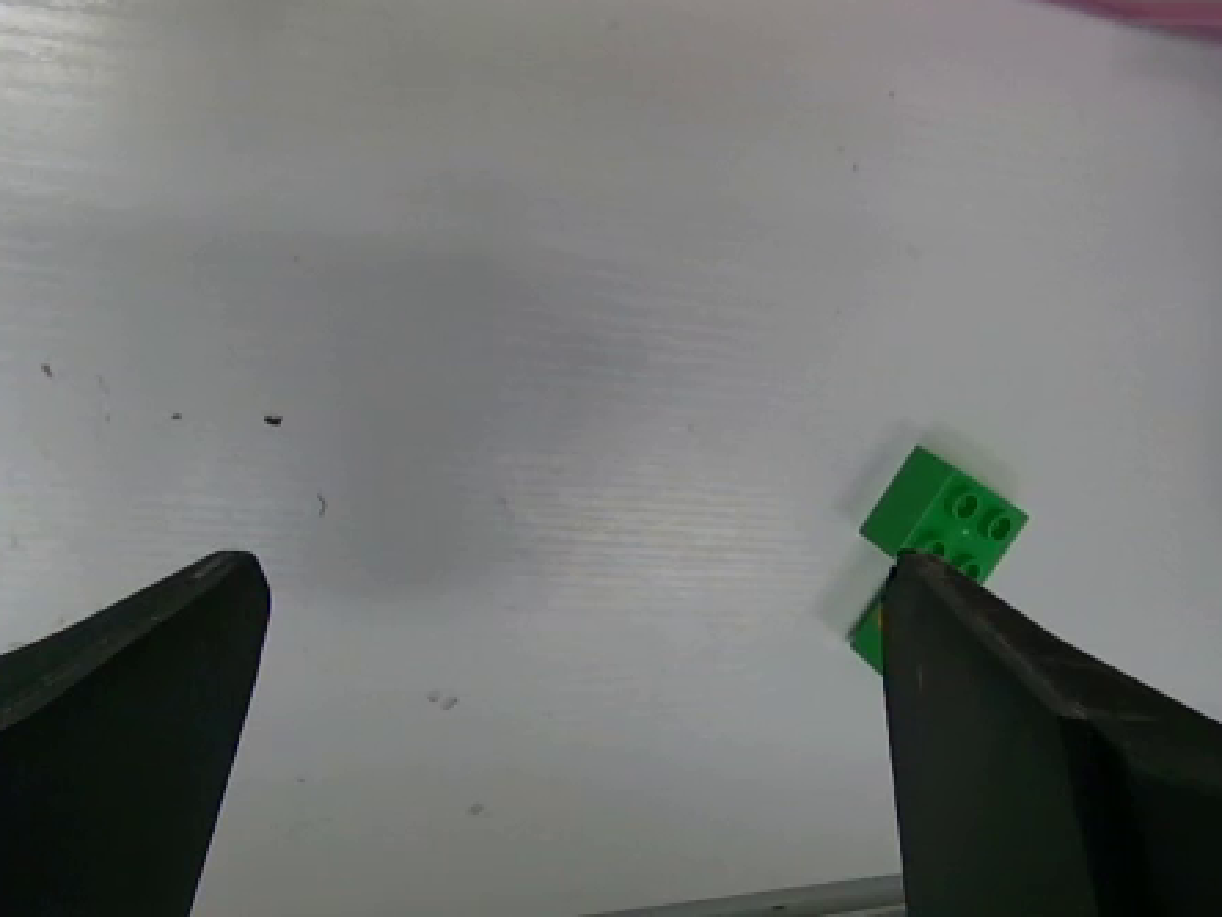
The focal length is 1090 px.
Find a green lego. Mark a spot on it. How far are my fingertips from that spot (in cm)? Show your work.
Where the fingertips would meet: at (536, 585), depth: about 14.9 cm
Green lego: at (939, 510), depth: about 31.4 cm
Ahead = object depth - fingertip depth = 31.4 - 14.9 = 16.5 cm
Right of the fingertips: about 11.0 cm
Down from the fingertips: about -0.3 cm
Straight-line distance = sqrt(ahead^2 + right^2 + down^2) = sqrt(16.5^2 + 11.0^2 + (-0.3)^2) = 19.8 cm
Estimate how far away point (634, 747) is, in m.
0.326
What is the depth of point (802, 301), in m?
0.290
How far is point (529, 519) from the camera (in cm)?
28.7
